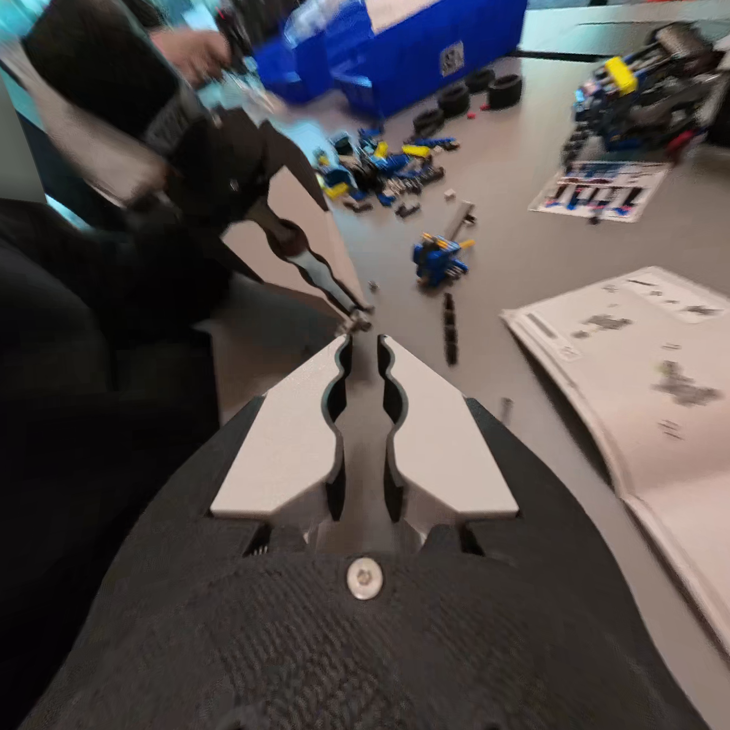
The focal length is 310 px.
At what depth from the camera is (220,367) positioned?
281mm

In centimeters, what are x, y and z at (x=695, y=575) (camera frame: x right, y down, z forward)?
(13.0, 8.3, 12.1)

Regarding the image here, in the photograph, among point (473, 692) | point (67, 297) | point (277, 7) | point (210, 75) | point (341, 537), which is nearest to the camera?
point (473, 692)

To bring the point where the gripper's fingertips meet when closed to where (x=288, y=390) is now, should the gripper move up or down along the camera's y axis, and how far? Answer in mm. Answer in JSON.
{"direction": "down", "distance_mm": 22}

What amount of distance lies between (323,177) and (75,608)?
47.0 cm

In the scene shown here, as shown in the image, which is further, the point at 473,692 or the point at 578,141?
the point at 578,141

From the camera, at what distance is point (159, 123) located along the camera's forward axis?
0.172 metres

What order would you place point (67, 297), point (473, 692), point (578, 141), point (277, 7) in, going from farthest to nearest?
1. point (277, 7)
2. point (578, 141)
3. point (67, 297)
4. point (473, 692)

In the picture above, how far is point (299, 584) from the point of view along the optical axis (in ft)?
0.160

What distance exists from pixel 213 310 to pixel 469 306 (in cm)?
27.9

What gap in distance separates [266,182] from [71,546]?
24.0 cm

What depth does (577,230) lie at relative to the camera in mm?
249

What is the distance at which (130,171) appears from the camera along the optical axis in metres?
0.263

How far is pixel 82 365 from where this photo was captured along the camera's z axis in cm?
23.0

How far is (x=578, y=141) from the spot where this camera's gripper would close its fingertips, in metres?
0.304

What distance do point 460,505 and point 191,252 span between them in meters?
0.354

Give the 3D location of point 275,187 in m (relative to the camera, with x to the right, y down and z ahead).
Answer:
(-0.058, -0.114, 0.197)

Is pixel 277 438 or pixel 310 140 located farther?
pixel 310 140

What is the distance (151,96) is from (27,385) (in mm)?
186

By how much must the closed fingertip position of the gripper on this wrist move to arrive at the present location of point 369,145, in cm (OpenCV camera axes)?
(0.7, -31.4, 30.7)

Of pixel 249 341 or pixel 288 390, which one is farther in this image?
pixel 249 341

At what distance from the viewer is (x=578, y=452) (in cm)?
16.1

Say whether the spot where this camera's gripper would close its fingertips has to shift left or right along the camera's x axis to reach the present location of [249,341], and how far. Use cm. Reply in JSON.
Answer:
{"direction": "left", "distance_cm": 11.0}

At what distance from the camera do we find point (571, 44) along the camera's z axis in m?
0.463

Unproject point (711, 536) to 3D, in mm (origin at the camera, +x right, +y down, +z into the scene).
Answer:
(142, 70, 126)

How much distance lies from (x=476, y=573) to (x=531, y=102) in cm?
54.5

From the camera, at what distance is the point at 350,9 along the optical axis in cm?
65.4
